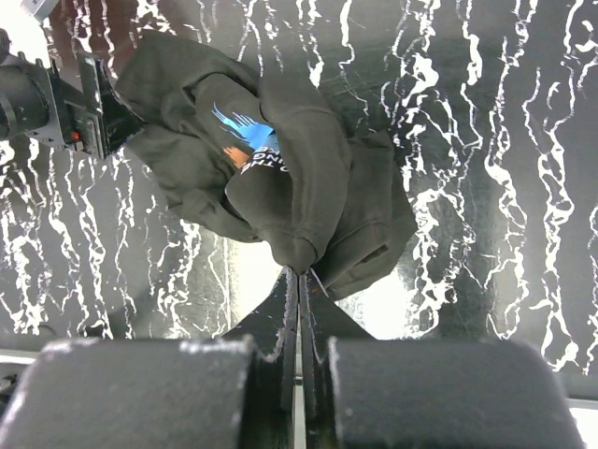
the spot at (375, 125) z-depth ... 17.0 inches.
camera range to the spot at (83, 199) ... 20.9 inches.
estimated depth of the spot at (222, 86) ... 15.1 inches.
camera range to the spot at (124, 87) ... 18.8 inches.
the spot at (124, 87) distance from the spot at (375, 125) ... 13.0 inches.
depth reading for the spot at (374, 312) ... 18.2 inches.
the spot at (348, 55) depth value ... 16.9 inches.
